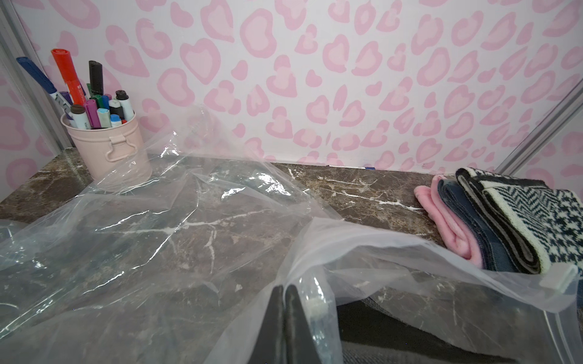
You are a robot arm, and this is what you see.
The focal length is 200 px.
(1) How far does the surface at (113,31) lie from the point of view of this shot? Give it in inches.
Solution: Roughly 13.8 inches.
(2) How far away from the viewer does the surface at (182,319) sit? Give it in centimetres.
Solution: Maybe 23.6 centimetres.
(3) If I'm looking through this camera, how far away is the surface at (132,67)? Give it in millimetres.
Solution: Maybe 385 millimetres.
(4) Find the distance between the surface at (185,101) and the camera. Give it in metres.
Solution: Roughly 0.431 metres.
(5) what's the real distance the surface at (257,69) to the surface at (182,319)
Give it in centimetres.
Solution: Around 40.7 centimetres, point to point.
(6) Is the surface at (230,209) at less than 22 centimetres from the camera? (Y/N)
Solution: N
